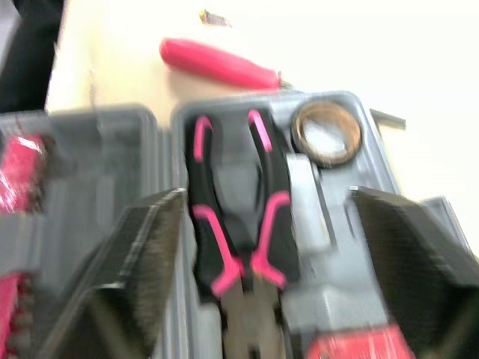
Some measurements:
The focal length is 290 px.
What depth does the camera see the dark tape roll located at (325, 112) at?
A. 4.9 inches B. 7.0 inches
B.
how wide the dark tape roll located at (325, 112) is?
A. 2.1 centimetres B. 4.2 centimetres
B.
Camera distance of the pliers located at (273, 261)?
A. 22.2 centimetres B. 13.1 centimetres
B.
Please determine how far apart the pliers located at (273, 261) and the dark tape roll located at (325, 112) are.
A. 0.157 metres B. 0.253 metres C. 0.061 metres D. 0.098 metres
D.
